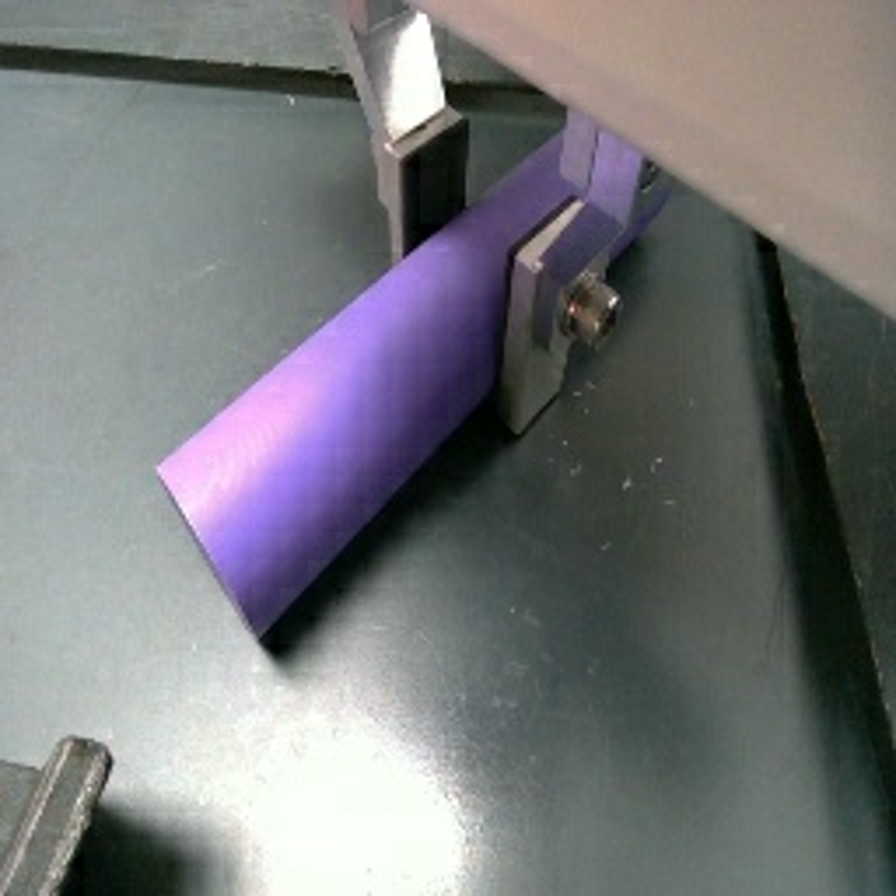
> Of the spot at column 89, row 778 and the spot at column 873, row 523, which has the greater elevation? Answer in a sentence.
The spot at column 89, row 778 is higher.
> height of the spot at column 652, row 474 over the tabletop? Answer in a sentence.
It's 0.00 m up.
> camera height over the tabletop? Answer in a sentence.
The camera is at 0.11 m.
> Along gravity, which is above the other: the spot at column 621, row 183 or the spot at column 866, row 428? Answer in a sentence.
The spot at column 621, row 183 is higher.
